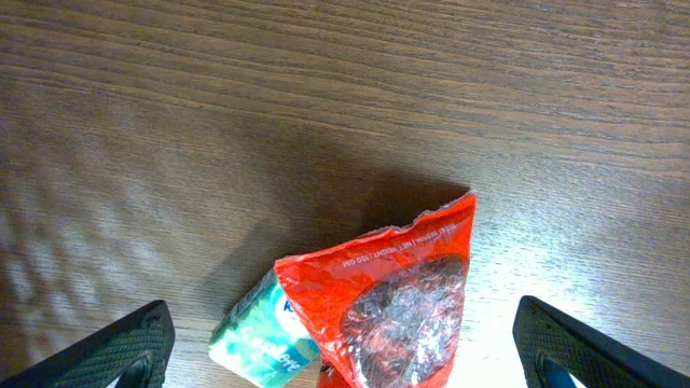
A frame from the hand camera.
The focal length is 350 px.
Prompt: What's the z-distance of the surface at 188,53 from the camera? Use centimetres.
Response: 16.8 centimetres

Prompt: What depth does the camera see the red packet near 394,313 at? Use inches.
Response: 6.4 inches

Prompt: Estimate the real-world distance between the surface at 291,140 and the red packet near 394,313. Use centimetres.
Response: 10.0 centimetres

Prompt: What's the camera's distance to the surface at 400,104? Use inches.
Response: 6.8 inches

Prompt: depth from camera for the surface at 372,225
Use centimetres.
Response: 20.0 centimetres

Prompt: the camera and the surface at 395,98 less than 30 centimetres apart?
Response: yes

